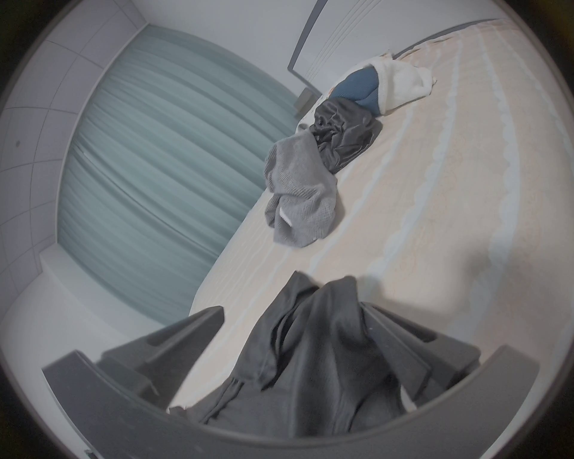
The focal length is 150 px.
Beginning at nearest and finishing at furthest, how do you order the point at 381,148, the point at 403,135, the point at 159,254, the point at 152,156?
the point at 403,135 < the point at 381,148 < the point at 152,156 < the point at 159,254

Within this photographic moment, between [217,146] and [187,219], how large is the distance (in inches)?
28.44

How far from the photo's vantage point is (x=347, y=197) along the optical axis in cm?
21.1

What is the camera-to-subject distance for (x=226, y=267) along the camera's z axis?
0.64 metres

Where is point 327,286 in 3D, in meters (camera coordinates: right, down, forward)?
(0.032, 0.044, 0.114)

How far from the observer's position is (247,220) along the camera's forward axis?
3.107ft

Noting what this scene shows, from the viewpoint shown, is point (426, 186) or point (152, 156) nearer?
point (426, 186)

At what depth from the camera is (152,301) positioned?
4.932 feet

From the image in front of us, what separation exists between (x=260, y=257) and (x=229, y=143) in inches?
48.60

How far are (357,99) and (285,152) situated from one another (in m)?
0.20

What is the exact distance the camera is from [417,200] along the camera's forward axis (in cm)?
11.3

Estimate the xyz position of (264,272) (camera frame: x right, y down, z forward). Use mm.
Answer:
(-43, 82, 292)

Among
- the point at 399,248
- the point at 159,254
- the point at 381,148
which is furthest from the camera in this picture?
the point at 159,254

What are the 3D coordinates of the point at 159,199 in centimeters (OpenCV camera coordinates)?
(-119.7, -28.3, 118.8)

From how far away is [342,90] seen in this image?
243 millimetres

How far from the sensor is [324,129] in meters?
0.26

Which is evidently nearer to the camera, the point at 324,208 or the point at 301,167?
the point at 324,208

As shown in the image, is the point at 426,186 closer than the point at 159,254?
Yes

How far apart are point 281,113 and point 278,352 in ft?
5.38

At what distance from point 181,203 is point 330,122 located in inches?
56.88

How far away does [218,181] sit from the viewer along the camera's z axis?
1.26 metres

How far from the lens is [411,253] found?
9.8cm

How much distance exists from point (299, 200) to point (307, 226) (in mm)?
37
